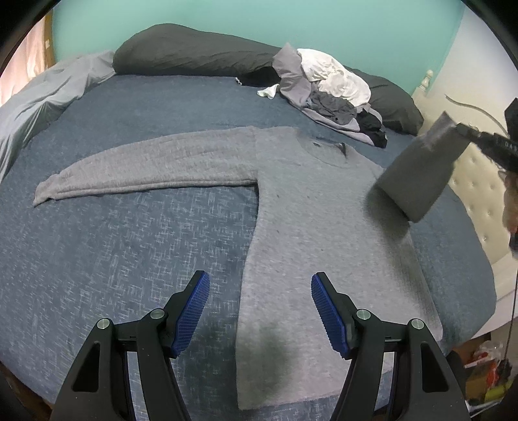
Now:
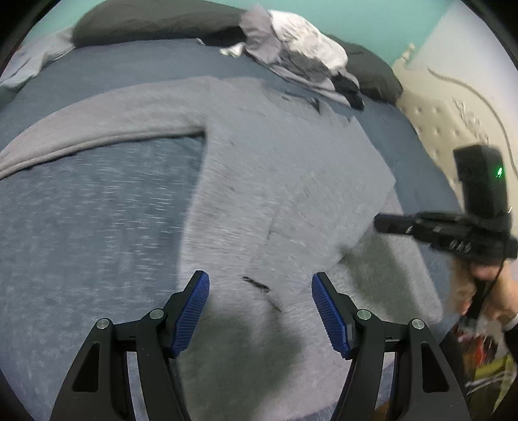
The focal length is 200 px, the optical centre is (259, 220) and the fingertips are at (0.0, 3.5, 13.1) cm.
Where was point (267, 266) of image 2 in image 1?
[300, 287]
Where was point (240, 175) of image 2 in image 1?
[283, 220]
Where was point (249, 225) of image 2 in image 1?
[289, 258]
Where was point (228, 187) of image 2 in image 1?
[275, 230]
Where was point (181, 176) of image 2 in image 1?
[240, 219]
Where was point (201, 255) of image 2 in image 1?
[258, 278]
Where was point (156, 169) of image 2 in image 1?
[220, 213]
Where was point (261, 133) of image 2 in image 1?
[298, 183]
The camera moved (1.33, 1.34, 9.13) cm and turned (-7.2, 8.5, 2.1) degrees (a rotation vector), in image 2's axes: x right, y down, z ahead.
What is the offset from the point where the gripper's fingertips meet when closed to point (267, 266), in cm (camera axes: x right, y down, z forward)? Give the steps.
Match in image 1: (300, 287)
Lens distortion: small
With the camera's turn undone = (300, 287) rotated by (7.2, -8.5, -2.1) degrees = (271, 258)
Disparity in y = 258 − 266 = -8 px, too small to triangulate
Depth by eye ≈ 20.0 cm
Right of the camera = (x − centre x) × depth ÷ focal length = (267 − 259) × 20.0 ÷ 200 = 0.8 cm
Down from the camera = (y − centre y) × depth ÷ focal length = (266 − 220) × 20.0 ÷ 200 = 4.6 cm
From the fingertips = (right, down, depth) − fingertips = (0.8, 4.6, 20.0) − (0.0, 3.5, 13.1) = (0.8, 1.1, 6.9) cm
Between the fingers? no
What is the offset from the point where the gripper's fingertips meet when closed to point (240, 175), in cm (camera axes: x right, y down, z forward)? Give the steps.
Match in image 1: (283, 220)
Lens distortion: too large to triangulate
Depth by eye ≈ 24.3 cm
Right of the camera ≈ -2.5 cm
Down from the camera ≈ -5.6 cm
From the fingertips = (right, down, depth) − fingertips = (-2.5, -5.6, 24.3) − (0.0, 3.5, 13.1) = (-2.5, -9.1, 11.2) cm
Between the fingers? no
